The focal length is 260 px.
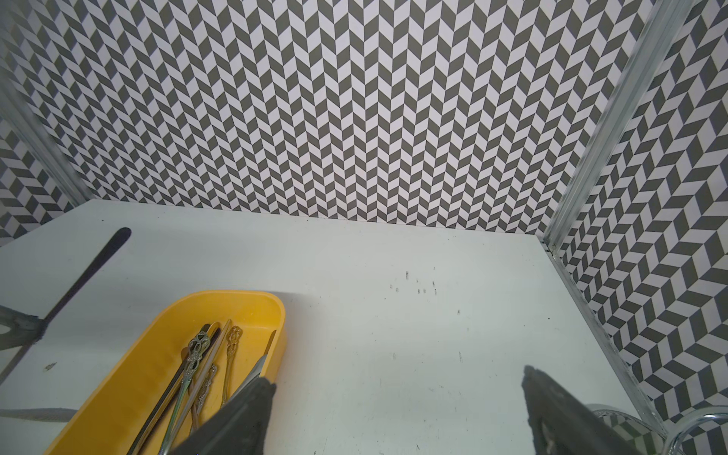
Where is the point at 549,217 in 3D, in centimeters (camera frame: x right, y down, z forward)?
(40.0, -4.5, 60.3)

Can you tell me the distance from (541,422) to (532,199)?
1.974ft

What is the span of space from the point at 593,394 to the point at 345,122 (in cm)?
58.1

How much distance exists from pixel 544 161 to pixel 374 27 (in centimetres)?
40.8

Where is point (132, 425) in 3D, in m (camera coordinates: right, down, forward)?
(-0.284, 0.202, 0.292)

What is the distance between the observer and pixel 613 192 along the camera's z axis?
1.559 ft

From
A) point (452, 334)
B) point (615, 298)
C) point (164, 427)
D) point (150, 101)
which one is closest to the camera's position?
point (164, 427)

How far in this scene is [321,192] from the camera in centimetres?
60.8

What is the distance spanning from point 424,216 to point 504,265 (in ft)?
0.666

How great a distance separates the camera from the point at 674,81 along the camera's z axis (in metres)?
0.374

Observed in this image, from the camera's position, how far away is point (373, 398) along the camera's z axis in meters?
0.331

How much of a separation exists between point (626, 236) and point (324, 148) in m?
0.582

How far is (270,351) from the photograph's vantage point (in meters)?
0.307

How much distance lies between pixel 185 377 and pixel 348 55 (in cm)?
52.3

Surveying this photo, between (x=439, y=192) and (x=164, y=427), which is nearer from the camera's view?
(x=164, y=427)

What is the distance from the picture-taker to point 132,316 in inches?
15.47

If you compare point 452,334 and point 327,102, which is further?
point 327,102

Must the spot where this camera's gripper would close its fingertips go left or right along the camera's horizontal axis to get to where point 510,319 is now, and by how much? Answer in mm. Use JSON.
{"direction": "right", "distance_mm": 224}

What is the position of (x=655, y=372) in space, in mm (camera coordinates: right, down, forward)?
(402, 184, 370)

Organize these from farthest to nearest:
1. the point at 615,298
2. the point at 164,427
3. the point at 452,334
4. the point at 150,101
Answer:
the point at 150,101 > the point at 615,298 > the point at 452,334 > the point at 164,427

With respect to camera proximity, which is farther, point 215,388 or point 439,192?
point 439,192

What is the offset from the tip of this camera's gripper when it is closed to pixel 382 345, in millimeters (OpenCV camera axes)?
(4, 103, 292)

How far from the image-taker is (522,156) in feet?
1.734

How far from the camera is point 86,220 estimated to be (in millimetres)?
565

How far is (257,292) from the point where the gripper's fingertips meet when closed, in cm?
32.1

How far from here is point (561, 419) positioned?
0.218 ft

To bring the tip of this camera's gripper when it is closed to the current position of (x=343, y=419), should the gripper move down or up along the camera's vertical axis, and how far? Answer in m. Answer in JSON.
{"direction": "down", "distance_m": 0.157}
